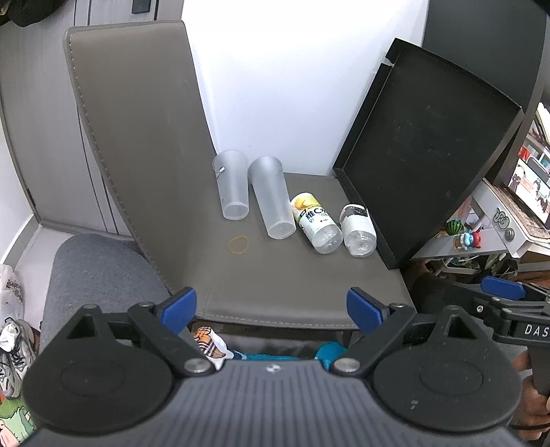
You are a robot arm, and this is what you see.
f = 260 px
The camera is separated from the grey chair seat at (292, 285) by 43 centimeters.
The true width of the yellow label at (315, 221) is 6 centimeters.
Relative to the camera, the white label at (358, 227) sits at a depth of 48 centimeters.
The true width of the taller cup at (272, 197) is 7 centimeters.
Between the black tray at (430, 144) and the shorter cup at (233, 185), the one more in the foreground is the black tray.
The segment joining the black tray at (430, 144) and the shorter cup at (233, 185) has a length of 39 centimeters.
